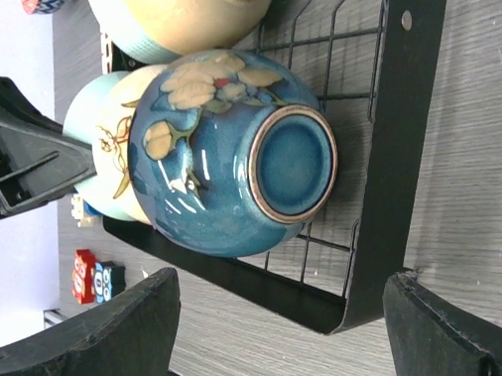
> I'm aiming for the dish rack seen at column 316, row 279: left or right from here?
Right, as far as I can tell.
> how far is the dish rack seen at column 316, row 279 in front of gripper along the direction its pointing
Roughly 0.088 m ahead of the tips.
